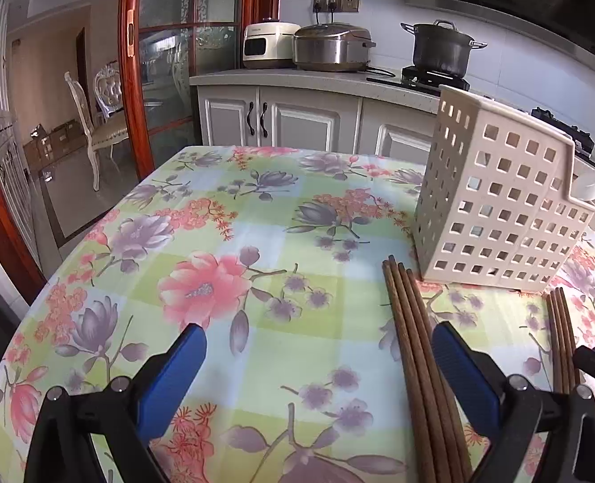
The segment joining the point at <203, 283> and the flowered tablecloth at <231, 268> has a length of 27 mm.
The depth at the flowered tablecloth at <231, 268> is 222 mm.
Ranking the kitchen counter at <321, 79> and the point at <203, 283> by depth, the farther comes out as the kitchen counter at <321, 79>.
Seen from the camera, the white perforated utensil basket at <499, 206> lies at a depth of 149 mm.
The estimated distance from the kitchen counter at <321, 79> to the white perforated utensil basket at <499, 206> is 689 mm.
From the lens, the point at <428, 472> is about 93 mm away.
